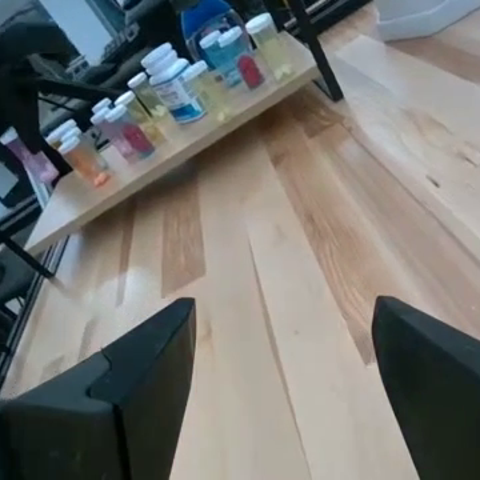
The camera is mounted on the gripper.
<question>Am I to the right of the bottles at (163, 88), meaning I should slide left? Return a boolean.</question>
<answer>True</answer>
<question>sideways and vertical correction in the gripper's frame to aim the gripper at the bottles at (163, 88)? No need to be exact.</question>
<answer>4 inches to the left and 2 inches up</answer>
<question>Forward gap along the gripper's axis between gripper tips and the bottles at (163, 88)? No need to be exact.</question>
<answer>17 inches</answer>
